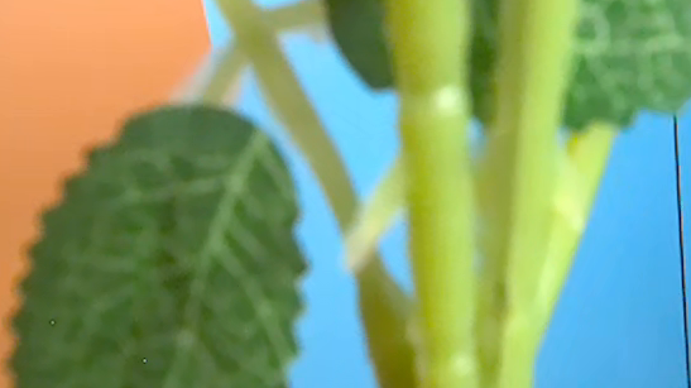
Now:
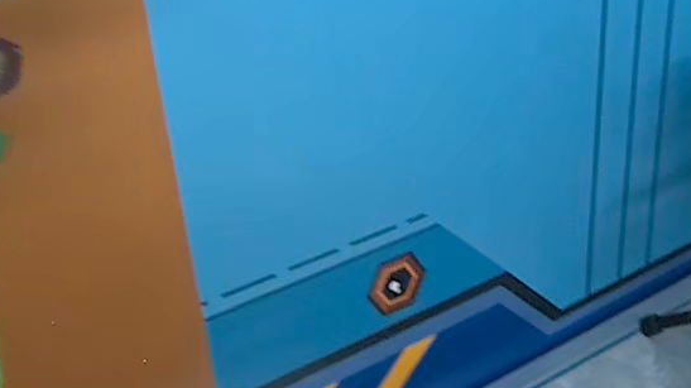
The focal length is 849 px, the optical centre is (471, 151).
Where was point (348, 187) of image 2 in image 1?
out of view
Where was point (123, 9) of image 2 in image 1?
out of view
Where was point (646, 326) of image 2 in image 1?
out of view
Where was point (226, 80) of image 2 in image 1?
out of view
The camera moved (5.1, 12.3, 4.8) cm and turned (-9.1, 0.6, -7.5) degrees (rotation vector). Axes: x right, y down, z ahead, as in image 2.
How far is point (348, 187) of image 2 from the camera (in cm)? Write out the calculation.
Same point in image 1: out of view, so can't triangulate
Depth by eye ≈ 54.9 cm
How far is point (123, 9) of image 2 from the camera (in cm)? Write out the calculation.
Same point in image 1: out of view, so can't triangulate
Depth by eye ≈ 42.5 cm
